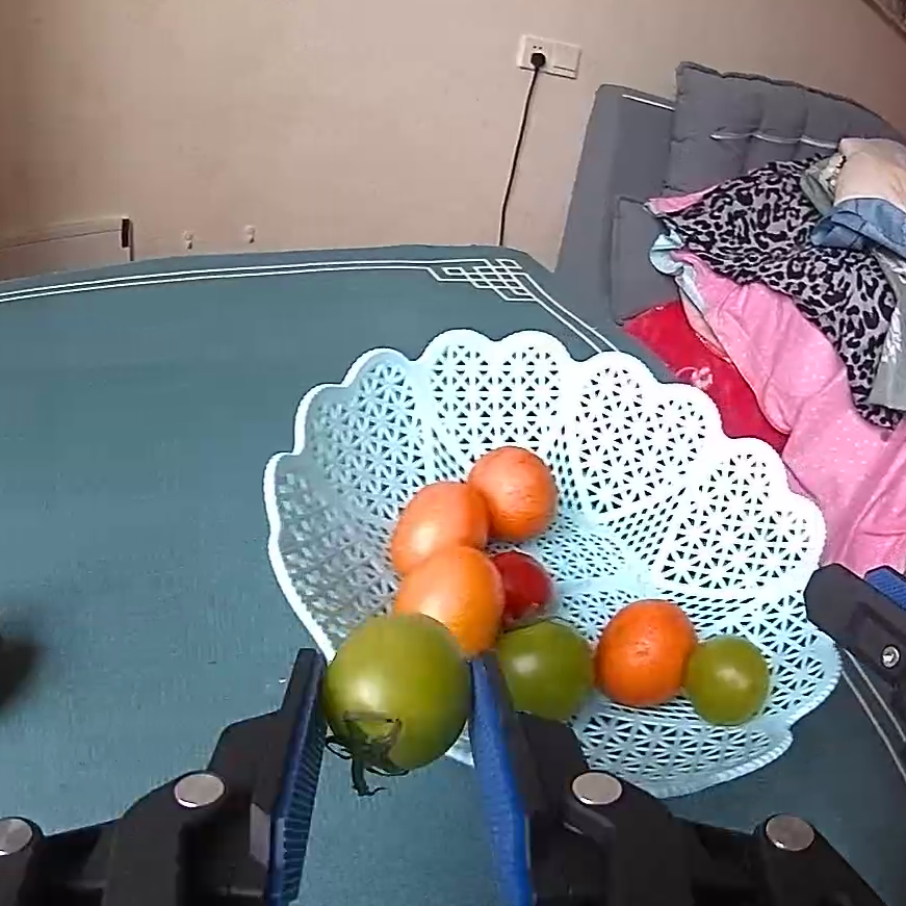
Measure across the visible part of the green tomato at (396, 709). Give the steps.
Actual size ≈ 3.0 cm
Edge pixels: (396, 615), (396, 774)
Size in the image = 774 - 615 = 159 px
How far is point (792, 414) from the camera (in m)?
1.092
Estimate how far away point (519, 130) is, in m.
1.380
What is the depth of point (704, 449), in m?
0.274
